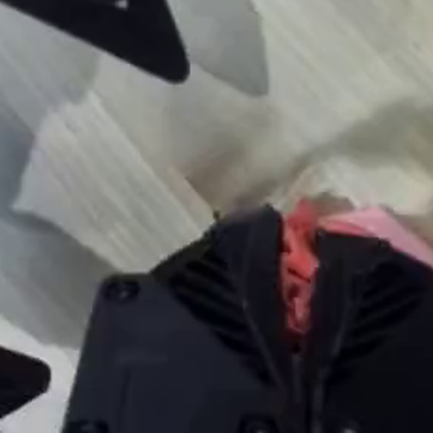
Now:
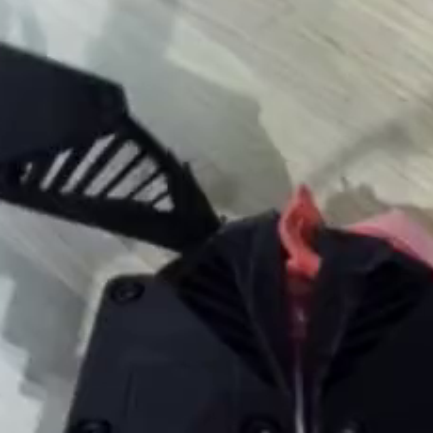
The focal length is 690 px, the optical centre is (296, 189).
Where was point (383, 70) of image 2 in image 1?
out of view
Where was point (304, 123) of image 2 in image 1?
[363, 59]
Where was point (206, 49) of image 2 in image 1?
out of view
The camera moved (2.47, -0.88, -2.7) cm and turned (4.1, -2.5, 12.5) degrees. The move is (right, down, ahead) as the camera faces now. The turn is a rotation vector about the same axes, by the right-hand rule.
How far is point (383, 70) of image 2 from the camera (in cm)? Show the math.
Same point in image 1: out of view, so can't triangulate
Depth ≈ 28.5 cm
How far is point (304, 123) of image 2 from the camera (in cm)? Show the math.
Same point in image 1: (363, 59)
Lens distortion: small
Without the rotation = (363, 59) rotated by (-4.1, 2.5, -12.5) degrees = (368, 94)
Disparity in x = 368 − 304 = 64 px
Pixels from centre = 368 − 296 = 72 px
Depth = (focal length × move right − pixels from centre × move ahead) ÷ disparity = (690 × 2.47 − 72 × (-2.7)) ÷ 64 = (1704.3 − (-194.4)) ÷ 64 = 1898.7 ÷ 64 = 29.7 cm
